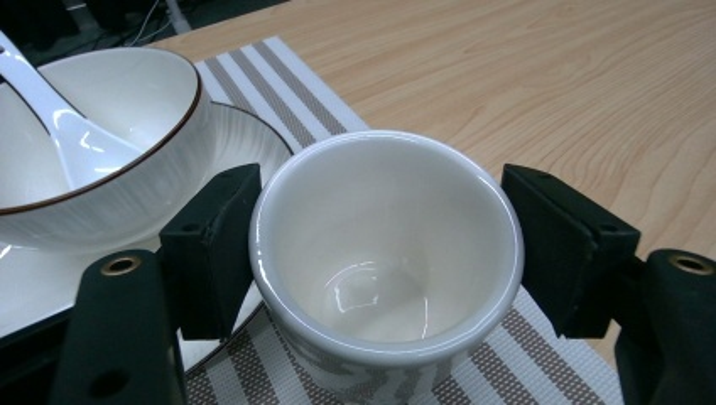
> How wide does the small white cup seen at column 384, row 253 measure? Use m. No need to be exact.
0.06
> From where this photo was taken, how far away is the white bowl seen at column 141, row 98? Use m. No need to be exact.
0.20
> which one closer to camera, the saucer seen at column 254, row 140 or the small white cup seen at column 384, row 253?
small white cup
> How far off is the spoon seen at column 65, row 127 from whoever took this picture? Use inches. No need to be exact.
7
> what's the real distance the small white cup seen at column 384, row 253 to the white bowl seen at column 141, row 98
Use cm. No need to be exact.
17
